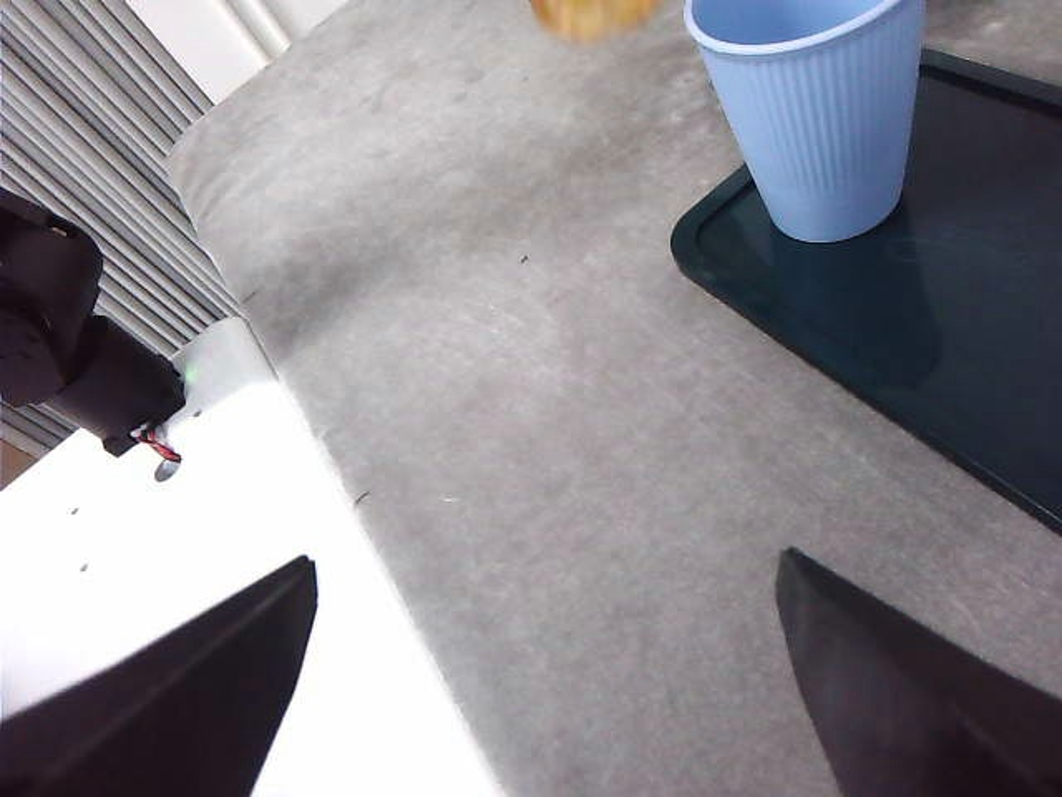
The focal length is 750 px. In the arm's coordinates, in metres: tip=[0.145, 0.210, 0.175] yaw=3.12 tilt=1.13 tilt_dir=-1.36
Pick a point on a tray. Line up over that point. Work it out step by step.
Tray: pixel (930, 332)
Where the gripper would land: (762, 791)
Offset right in the picture ~ 0.093 m
Offset up in the picture ~ 0.147 m
Picture right, in the arm's axes = (cos(yaw), sin(yaw)) = (cos(3.12), sin(3.12)) = (-1.000, 0.022)
Picture up, in the arm's axes = (-sin(yaw), cos(yaw)) = (-0.022, -1.000)
Move = offset right * picture right + offset up * picture up = 0.093 * (-1.000, 0.022) + 0.147 * (-0.022, -1.000) = (-0.096, -0.145) m
New position = tip + move = (0.145, 0.210) + (-0.096, -0.145) = (0.049, 0.065) m
Length of the move = sqrt((-0.096)**2 + (-0.145)**2) = 0.174 m
Lined up before the move (within 0.02 m)? 0.174 >= 0.02, so no
